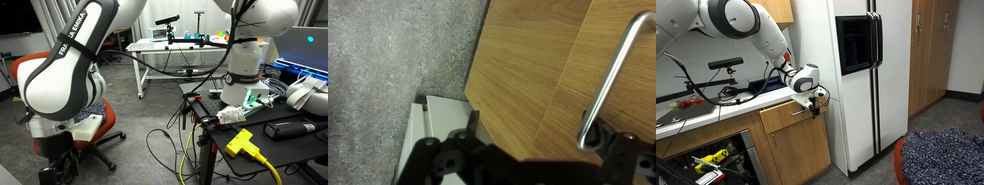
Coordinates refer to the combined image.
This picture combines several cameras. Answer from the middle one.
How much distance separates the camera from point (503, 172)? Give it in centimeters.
8.0 centimeters
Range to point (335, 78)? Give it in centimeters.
71.9 centimeters
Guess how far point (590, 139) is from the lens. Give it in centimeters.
14.3 centimeters
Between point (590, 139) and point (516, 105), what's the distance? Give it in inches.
10.6 inches
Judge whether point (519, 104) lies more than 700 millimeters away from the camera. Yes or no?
no
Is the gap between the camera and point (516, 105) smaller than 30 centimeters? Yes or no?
no
